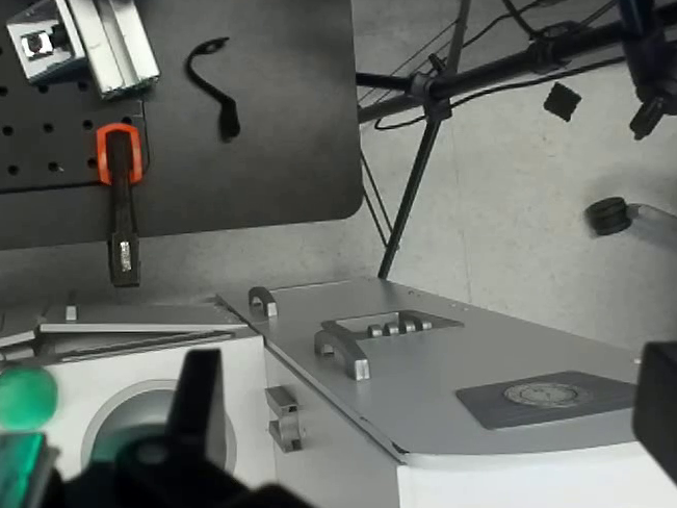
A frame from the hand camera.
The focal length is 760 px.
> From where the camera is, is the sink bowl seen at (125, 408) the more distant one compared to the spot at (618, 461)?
Yes.
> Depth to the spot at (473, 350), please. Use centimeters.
Depth: 65.8cm.
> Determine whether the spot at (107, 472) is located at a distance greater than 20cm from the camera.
No.
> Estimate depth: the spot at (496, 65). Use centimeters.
Depth: 77.6cm.
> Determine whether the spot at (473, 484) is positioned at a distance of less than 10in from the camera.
No.
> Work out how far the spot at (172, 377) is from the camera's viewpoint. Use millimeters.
Close to 798mm.
